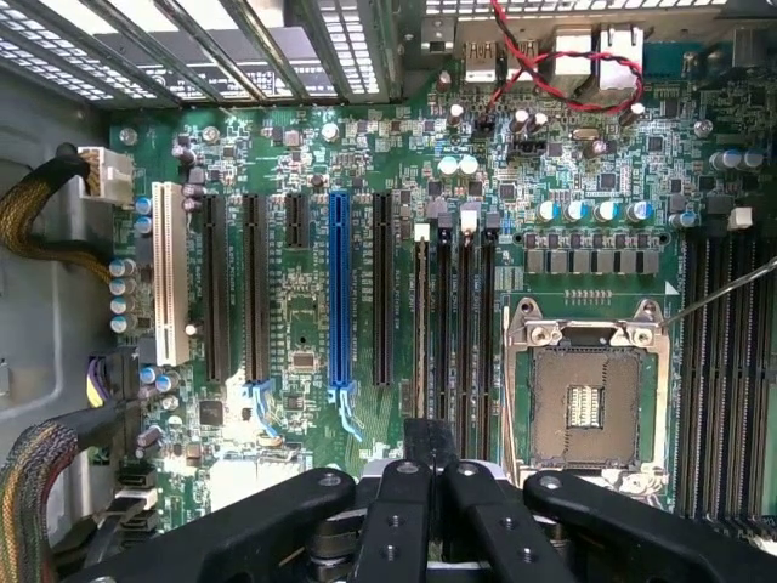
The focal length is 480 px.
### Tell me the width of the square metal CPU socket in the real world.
about 49 mm

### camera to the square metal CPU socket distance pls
about 223 mm

